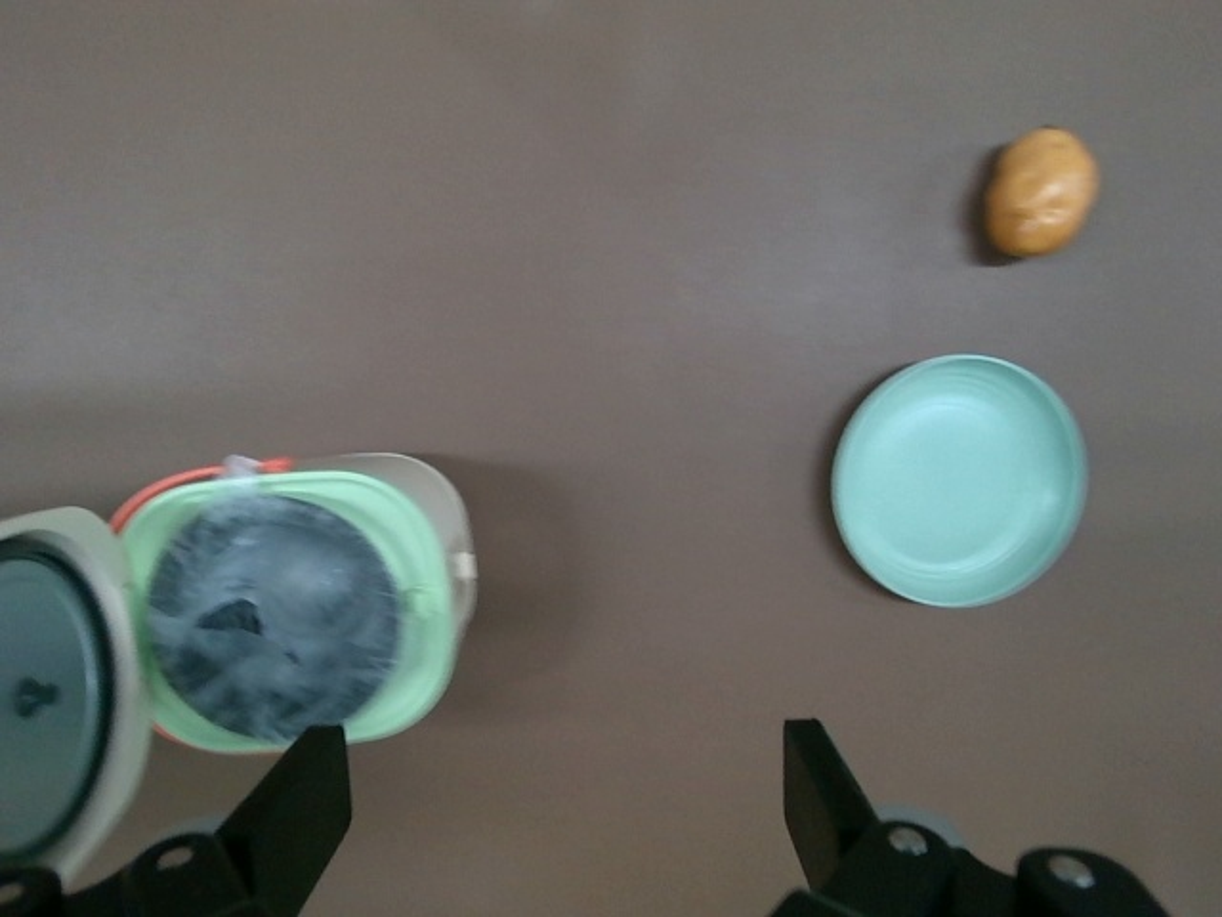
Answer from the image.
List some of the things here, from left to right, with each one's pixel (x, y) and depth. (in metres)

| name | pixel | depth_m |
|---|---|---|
| green trash can | [86, 679] | 0.345 |
| light blue plate | [959, 482] | 0.583 |
| brown potato | [1041, 191] | 0.518 |

